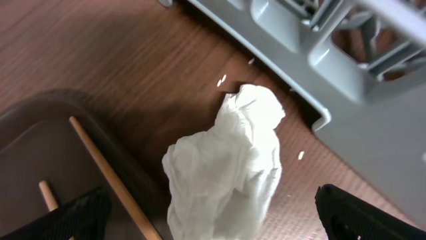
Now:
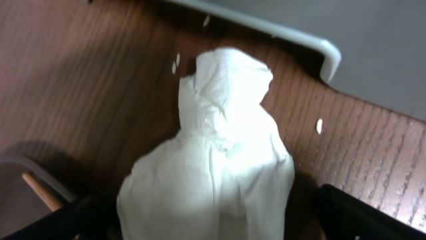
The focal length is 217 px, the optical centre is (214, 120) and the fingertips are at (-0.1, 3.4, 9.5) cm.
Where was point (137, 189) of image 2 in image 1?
[182, 155]
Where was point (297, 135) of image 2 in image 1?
[286, 155]
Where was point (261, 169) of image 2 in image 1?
[263, 169]
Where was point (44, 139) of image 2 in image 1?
[92, 93]
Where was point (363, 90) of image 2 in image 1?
[337, 145]
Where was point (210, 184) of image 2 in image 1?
[234, 167]
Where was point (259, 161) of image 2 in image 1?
[263, 164]
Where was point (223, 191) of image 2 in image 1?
[239, 174]
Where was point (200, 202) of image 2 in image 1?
[226, 176]
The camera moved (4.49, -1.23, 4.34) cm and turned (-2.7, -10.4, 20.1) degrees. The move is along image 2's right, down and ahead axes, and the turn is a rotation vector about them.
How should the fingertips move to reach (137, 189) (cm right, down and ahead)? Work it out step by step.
Match in image 1: (182, 155)
Lens distortion: small
With the camera's turn undone = (182, 155) rotated by (2.7, 10.4, -20.1) degrees = (233, 147)
Parallax in x = 233 - 137 = 96 px
Pixels from centre = 233 - 214 = 19 px
Depth = (focal length · move right - pixels from centre · move ahead) / parallax = (217 · 4.49 - 19 · 4.34) / 96 = (974.33 - 82.46) / 96 = 891.87 / 96 = 9.3 cm
Right of the camera = (x - centre x) · depth / focal length = (137 - 214) · 9.3 / 217 = -3.3 cm
Down from the camera = (y - centre y) · depth / focal length = (189 - 120) · 9.3 / 217 = 3.0 cm
Offset = (right, down, depth) - fingertips = (-3.3, 3.0, 9.3) - (-0.1, 3.4, 9.5) = (-3.2, -0.4, -0.2) cm
Between the fingers? maybe
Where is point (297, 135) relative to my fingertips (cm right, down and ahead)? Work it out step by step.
Match in image 1: (286, 155)
Lens distortion: small
With the camera's turn undone = (286, 155) rotated by (2.7, 10.4, -20.1) degrees = (339, 111)
Parallax in x = 339 - 297 = 42 px
Pixels from centre = 339 - 214 = 125 px
Depth = (focal length · move right - pixels from centre · move ahead) / parallax = (217 · 4.49 - 125 · 4.34) / 42 = (974.33 - 542.5) / 42 = 431.83 / 42 = 10.3 cm
Right of the camera = (x - centre x) · depth / focal length = (297 - 214) · 10.3 / 217 = 3.9 cm
Down from the camera = (y - centre y) · depth / focal length = (135 - 120) · 10.3 / 217 = 0.7 cm
Offset = (right, down, depth) - fingertips = (3.9, 0.7, 10.3) - (-0.1, 3.4, 9.5) = (4.0, -2.7, 0.8) cm
Between the fingers? no
